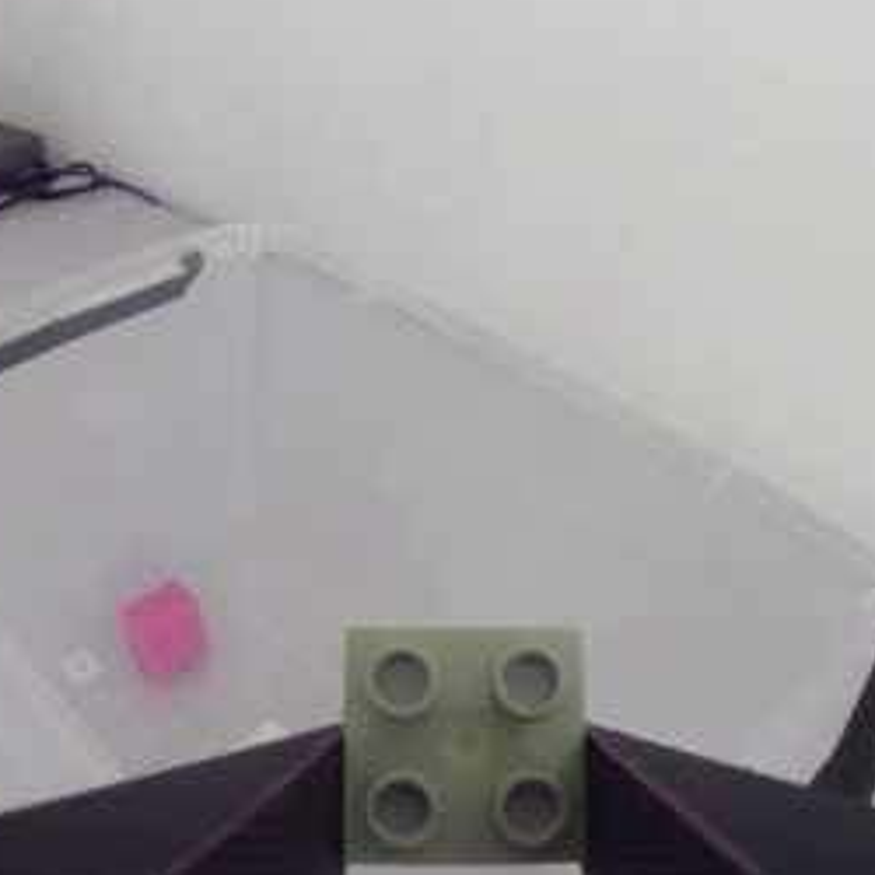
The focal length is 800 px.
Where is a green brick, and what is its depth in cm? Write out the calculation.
Position in the image: (463, 694)
Endpoints: (463, 631), (463, 862)
Size in pixels = 862 - 631 = 231 px
Actual size ≈ 2.9 cm
Depth = focal length × actual size / size in pixels = 800 × 2.9 / 231 = 10.0 cm
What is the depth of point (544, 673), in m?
0.099
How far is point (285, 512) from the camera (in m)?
0.352
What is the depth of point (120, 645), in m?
0.349
